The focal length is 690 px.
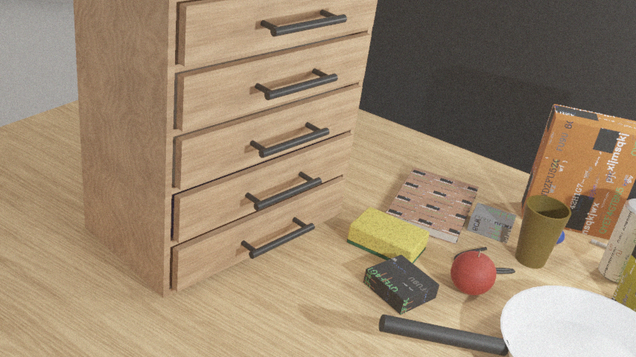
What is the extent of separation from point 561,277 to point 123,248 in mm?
677

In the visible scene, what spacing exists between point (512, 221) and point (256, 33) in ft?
1.912

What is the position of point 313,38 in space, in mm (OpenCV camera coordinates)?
(-6, -185, 905)

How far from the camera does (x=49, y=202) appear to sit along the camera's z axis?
1.093 metres

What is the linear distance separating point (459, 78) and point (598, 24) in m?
0.331

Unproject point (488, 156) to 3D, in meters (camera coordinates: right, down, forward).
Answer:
(0.408, -0.053, 1.644)

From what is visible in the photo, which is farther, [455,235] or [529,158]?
[529,158]

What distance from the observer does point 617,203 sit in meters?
1.176

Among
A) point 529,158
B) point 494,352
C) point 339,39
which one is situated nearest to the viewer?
point 494,352

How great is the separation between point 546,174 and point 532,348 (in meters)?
0.356

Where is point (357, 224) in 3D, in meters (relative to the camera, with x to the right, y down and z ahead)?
(0.062, 0.073, 1.089)

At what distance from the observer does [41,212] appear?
1069mm

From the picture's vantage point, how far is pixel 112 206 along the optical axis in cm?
96.3

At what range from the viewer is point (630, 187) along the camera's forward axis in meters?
1.157

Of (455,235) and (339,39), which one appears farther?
(455,235)

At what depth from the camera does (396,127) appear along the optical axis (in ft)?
4.912

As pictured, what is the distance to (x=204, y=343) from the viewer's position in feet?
2.868

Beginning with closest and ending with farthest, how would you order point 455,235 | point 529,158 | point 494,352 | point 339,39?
point 494,352 → point 339,39 → point 455,235 → point 529,158

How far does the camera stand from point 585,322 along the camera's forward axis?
3.266 ft

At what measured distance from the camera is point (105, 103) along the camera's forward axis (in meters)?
0.892

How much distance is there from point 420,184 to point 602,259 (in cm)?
33.4

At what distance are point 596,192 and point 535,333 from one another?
1.095 feet
